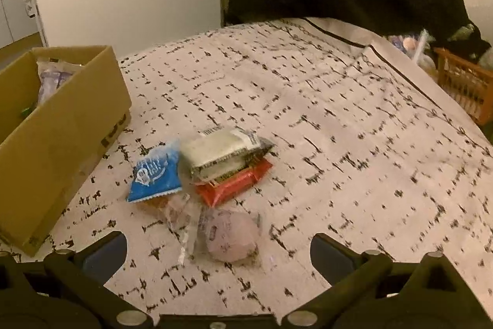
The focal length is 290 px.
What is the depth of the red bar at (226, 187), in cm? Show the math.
Physical span ≈ 6.1 cm
Opposite edges: (201, 198), (267, 171)
Span in pixels = sqrt((267 - 201)^2 + (198 - 171)^2) = 71 px
Depth = focal length * physical span / span in pixels = 290 * 6.1 / 71 = 24.9 cm
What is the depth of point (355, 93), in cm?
32.9
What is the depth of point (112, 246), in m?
0.11
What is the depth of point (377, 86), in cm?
33.9
